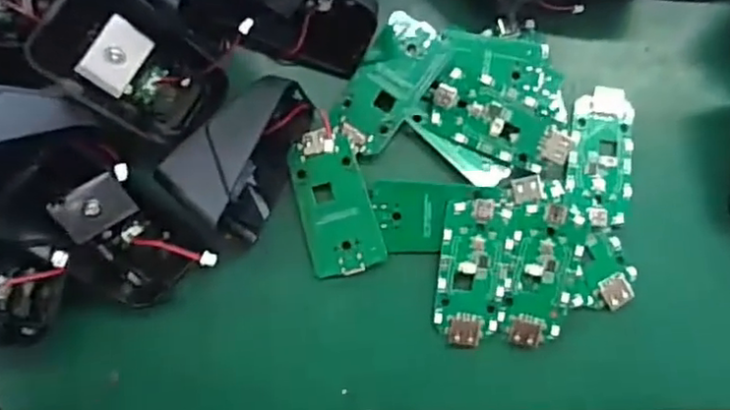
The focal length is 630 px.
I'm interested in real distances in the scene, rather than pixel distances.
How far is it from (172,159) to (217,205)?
2.9cm

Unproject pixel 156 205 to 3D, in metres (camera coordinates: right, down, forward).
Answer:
(-0.085, 0.001, 0.266)

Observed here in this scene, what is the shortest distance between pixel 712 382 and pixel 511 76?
182 millimetres

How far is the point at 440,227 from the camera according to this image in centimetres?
28.2

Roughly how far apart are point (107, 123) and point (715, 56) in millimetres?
282

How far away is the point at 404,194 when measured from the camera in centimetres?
28.2

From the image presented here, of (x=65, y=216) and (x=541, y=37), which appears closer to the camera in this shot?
(x=65, y=216)

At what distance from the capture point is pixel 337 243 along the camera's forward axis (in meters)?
0.28

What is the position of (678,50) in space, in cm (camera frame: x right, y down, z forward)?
(15.4, -7.6, 30.2)

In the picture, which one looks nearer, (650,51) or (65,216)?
(65,216)

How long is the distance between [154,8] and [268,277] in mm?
119

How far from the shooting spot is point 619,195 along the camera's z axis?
288 millimetres

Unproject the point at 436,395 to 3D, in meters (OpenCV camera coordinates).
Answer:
(0.034, 0.091, 0.297)

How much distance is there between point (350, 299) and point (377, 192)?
0.05m

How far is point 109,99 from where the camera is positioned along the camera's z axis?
10.65 inches

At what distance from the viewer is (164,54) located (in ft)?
0.91

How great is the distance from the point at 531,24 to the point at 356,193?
11.6 cm

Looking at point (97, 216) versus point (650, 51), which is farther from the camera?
point (650, 51)

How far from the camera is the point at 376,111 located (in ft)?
0.93

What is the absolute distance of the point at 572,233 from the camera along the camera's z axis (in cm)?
27.6

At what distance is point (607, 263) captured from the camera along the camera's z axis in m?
0.29
